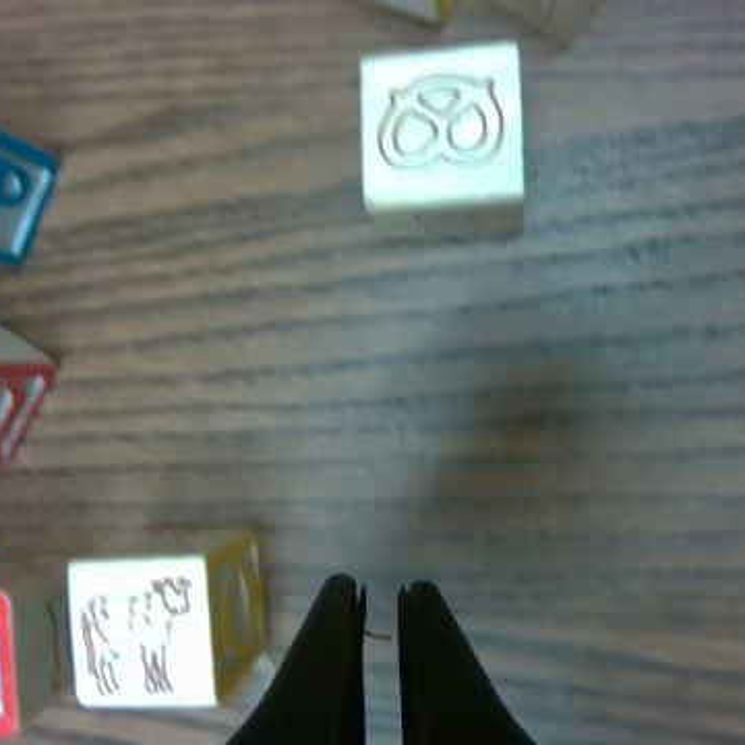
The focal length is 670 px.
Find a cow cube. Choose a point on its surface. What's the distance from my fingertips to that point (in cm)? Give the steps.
Where the fingertips would meet: pixel (400, 616), depth ≈ 9.5 cm
Cow cube: pixel (170, 607), depth ≈ 13.1 cm
Forward = object depth - fingertip depth = 13.1 - 9.5 = 3.6 cm
Right of the fingertips ≈ -4.5 cm
Down from the fingertips ≈ 1.2 cm
Straight-line distance = sqrt(forward^2 + right^2 + down^2) = sqrt(3.6^2 + (-4.5)^2 + 1.2^2) = 5.9 cm
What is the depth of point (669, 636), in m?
0.145
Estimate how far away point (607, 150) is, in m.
0.149
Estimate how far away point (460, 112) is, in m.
0.124
